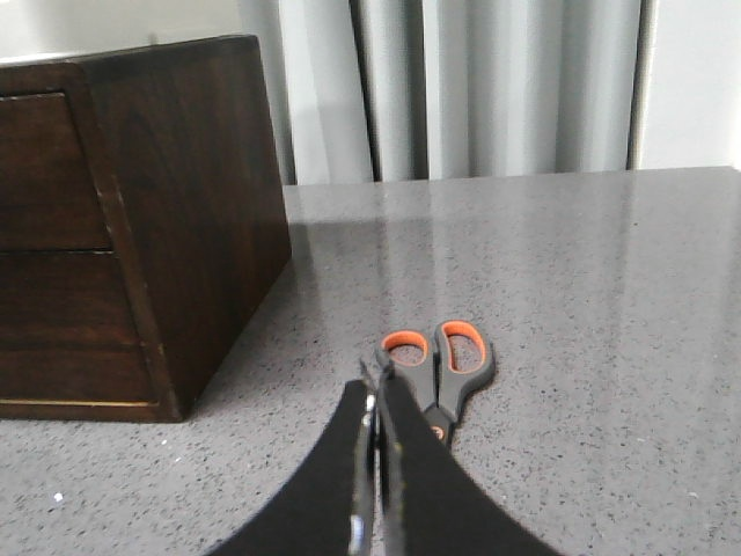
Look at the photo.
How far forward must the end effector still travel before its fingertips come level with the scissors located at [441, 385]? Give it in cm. About 19.5cm, forward only.
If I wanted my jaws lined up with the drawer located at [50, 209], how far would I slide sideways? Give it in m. That's 0.162m left.
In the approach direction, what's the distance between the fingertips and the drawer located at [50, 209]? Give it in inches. Around 7.3in forward.
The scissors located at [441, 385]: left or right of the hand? Hmm, right.
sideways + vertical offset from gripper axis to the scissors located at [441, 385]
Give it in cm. Go 4.2cm right and 11.6cm down.
